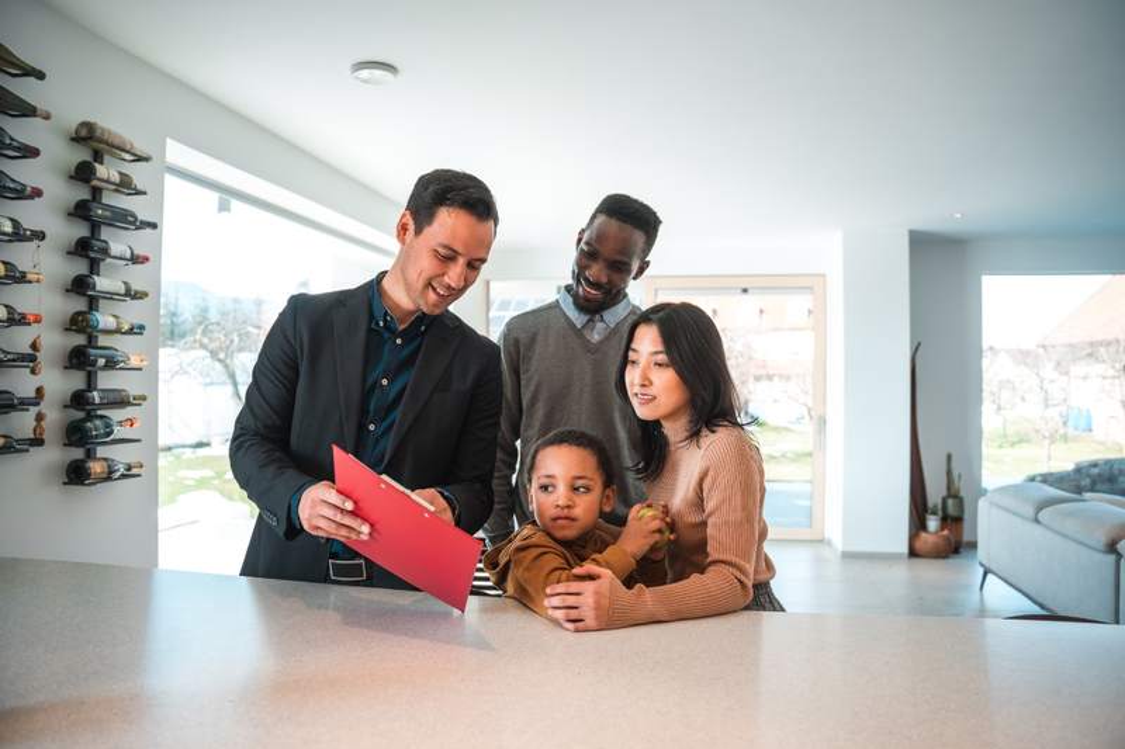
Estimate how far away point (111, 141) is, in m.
3.174
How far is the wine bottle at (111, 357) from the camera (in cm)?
319.9
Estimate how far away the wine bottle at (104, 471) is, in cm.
317.0
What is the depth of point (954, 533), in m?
7.379
